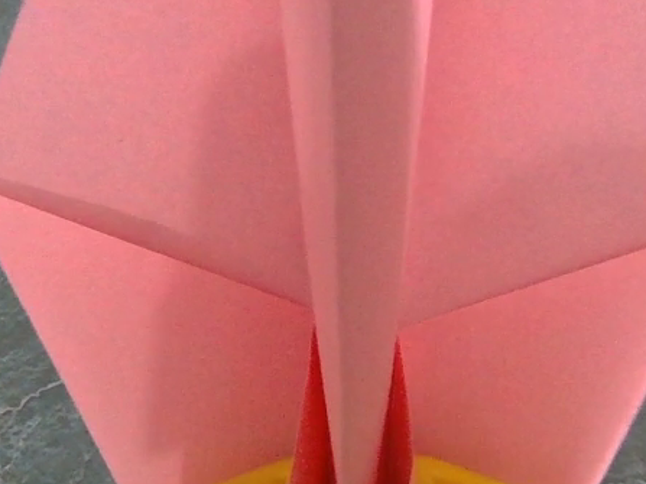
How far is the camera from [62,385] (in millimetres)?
101

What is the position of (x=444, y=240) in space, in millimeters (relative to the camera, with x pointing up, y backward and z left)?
(0, -88, -19)

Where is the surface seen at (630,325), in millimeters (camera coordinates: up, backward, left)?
(-13, -86, -49)

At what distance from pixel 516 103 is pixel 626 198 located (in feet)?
0.075

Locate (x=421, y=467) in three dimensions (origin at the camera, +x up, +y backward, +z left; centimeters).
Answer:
(-3.3, -8.1, -1.5)

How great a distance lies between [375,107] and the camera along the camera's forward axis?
0.082 metres

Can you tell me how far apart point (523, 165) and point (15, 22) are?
0.090 metres

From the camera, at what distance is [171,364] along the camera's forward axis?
0.302 feet

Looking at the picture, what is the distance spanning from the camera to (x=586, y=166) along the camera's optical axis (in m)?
0.086

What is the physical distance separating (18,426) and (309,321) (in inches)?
2.23

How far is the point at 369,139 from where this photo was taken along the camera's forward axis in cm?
8.2

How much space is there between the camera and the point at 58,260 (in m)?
0.094

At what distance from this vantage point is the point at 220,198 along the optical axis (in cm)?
9.1

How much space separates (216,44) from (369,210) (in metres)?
0.036

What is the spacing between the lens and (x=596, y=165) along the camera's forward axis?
0.086m

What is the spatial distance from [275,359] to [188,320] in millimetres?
15

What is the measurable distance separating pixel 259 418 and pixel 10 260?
49 millimetres

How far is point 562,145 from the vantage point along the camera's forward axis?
0.283 ft
